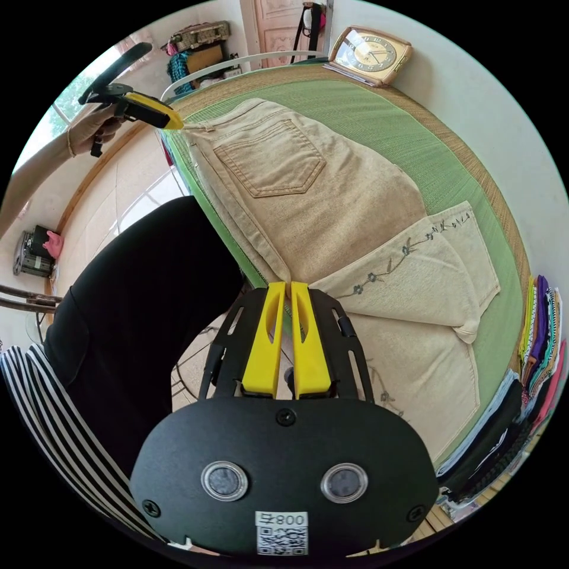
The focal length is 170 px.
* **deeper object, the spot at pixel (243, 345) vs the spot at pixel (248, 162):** The spot at pixel (248, 162).
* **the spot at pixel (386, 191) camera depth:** 0.18 m.
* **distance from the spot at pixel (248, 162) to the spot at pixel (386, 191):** 0.20 m.
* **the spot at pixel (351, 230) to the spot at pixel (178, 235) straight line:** 0.23 m.
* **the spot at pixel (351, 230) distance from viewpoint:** 0.19 m.
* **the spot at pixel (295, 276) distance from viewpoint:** 0.18 m.
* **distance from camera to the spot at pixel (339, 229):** 0.19 m.
